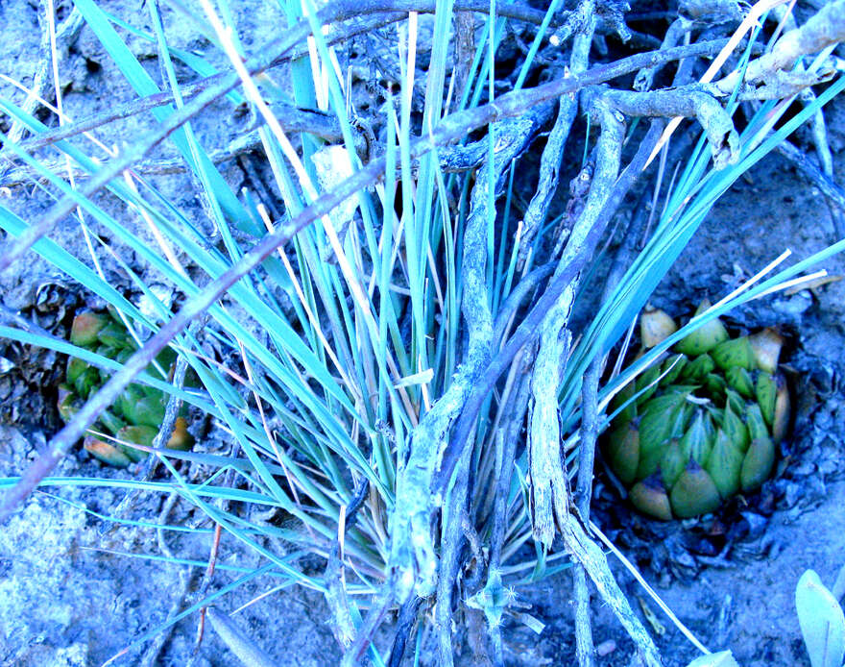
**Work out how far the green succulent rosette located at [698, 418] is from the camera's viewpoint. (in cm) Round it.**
25 centimeters

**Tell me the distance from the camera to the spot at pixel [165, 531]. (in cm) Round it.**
24 centimeters

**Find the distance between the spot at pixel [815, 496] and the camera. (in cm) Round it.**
24 centimeters

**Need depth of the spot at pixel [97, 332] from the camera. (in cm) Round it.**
25 centimeters

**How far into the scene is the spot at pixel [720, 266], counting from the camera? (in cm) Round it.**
27 centimeters

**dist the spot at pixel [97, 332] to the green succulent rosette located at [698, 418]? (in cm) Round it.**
15 centimeters

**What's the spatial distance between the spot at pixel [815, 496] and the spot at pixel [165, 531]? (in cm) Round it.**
15 centimeters

